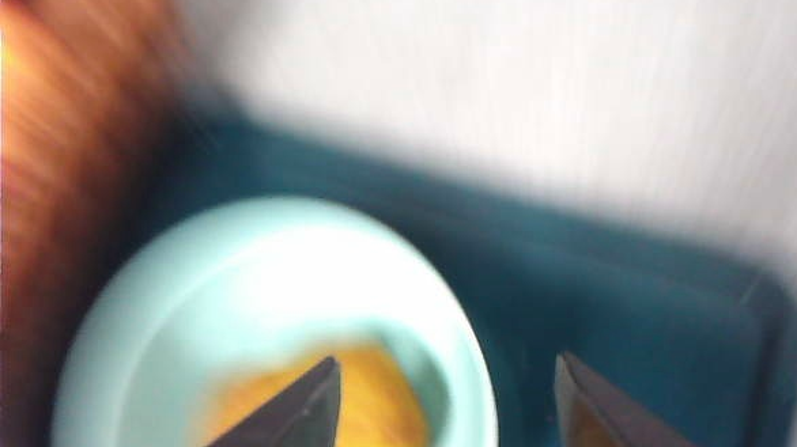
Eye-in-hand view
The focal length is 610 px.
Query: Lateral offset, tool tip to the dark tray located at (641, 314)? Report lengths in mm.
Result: The side offset from the fingertips to the dark tray located at (641, 314) works out to 73 mm right.
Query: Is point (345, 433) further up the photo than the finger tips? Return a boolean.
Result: False.
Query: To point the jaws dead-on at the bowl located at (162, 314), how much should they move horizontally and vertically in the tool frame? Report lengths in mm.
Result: Aligning the claw with the bowl located at (162, 314) in the end effector's frame takes 105 mm left and 39 mm down.
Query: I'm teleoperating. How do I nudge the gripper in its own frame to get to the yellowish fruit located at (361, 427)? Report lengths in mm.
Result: The TCP reaches the yellowish fruit located at (361, 427) after a tool-frame translation of 27 mm left, 55 mm down and 53 mm forward.
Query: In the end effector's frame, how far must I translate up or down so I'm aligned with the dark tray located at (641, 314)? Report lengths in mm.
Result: The up/down offset of the dark tray located at (641, 314) from the tool axis, in the tool frame, is 42 mm down.
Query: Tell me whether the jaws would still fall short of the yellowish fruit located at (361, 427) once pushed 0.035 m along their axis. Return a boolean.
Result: True
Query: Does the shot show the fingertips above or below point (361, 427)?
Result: The fingertips appear above point (361, 427) in the shot.
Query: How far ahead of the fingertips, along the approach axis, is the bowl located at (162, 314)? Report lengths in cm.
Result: To be level with the bowl located at (162, 314), the gripper must still advance 9.5 cm.
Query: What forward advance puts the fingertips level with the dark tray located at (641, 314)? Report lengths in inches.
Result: The gripper's remaining advance to be level with the dark tray located at (641, 314) is 4.0 in.
